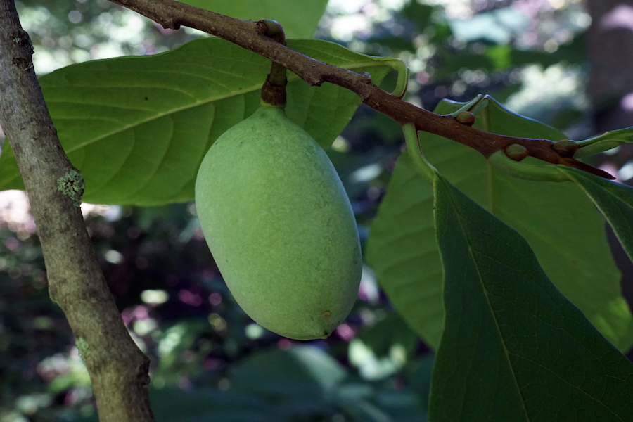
Is the green pawpaw fruit more distant from the camera than 50cm?
(1) No
(2) Yes
Answer: (1)
Quick one: the fruit stem nearer the lens than the spot at pixel (98, 287)?
(1) Yes
(2) No
Answer: (2)
Looking at this photo, what's the depth of the spot at pixel (296, 228)?
(1) 74.8cm
(2) 44.0cm
(3) 25.9cm
Answer: (3)
